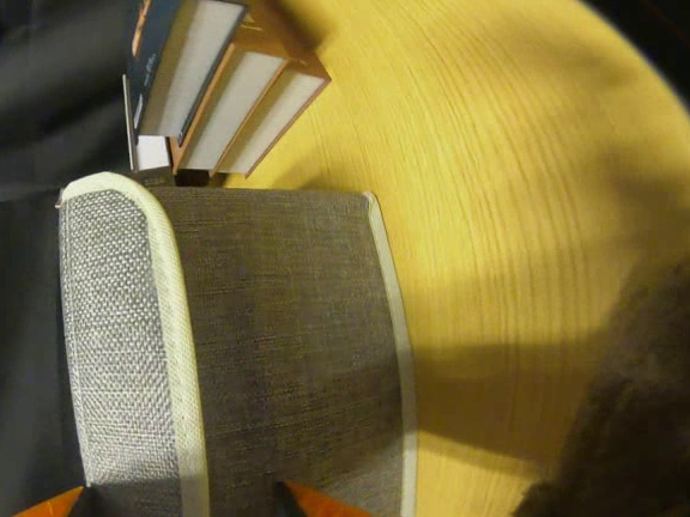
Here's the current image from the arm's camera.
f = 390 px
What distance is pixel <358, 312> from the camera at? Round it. 0.22 m
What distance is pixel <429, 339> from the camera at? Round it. 0.23 m
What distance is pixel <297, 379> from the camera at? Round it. 0.17 m
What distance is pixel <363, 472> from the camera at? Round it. 0.19 m
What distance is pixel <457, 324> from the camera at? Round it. 0.22 m
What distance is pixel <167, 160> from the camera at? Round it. 0.35 m
